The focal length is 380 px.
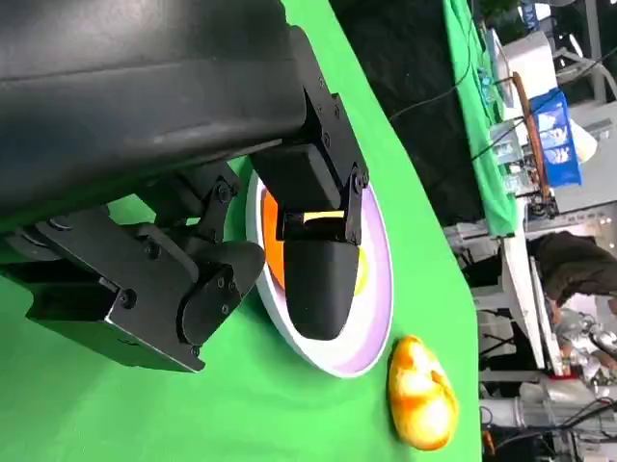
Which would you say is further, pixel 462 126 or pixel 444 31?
pixel 462 126

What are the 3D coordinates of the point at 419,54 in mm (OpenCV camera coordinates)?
(219, -369, 779)

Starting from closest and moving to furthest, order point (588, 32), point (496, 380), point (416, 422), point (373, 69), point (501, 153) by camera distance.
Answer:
point (416, 422), point (373, 69), point (501, 153), point (496, 380), point (588, 32)

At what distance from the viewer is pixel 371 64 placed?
2.692 ft

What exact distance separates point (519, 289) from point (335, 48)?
105.8 centimetres

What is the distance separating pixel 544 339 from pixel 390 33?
2.087 m

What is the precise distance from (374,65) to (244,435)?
0.794m

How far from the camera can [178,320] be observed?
9.2 centimetres

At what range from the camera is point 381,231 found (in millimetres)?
375

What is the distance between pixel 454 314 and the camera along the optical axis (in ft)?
2.023

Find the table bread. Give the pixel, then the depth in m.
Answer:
(421, 395), 0.342 m

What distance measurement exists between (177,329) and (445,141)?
35.81 inches

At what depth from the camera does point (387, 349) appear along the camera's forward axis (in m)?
0.378

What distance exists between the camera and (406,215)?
521mm

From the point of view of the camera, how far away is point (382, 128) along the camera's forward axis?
516 millimetres

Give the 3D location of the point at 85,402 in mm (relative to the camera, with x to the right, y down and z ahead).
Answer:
(-89, 67, 147)

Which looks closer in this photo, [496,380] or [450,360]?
[450,360]

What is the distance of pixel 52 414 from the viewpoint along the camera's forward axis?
0.450ft

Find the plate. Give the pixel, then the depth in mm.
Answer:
(371, 331), 330 mm
